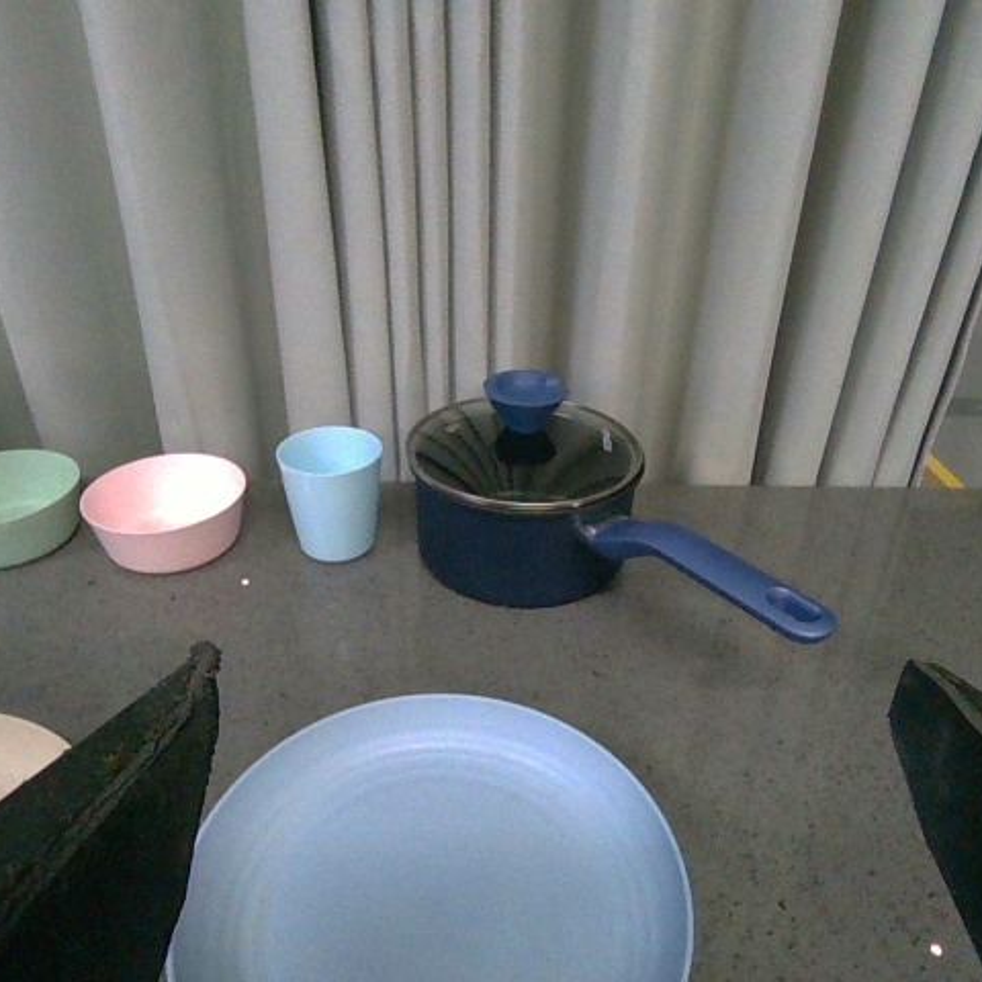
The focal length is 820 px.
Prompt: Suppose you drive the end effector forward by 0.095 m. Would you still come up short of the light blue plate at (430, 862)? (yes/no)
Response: yes

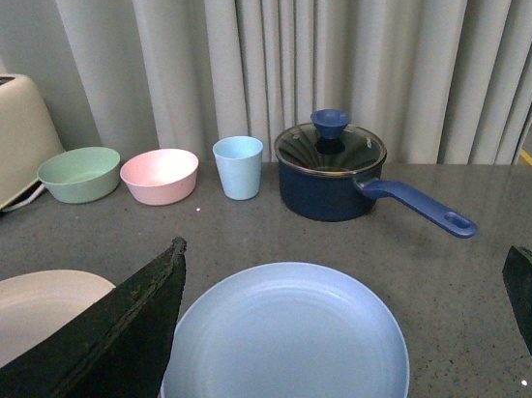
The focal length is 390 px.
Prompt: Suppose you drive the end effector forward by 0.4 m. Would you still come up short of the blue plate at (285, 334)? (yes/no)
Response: no

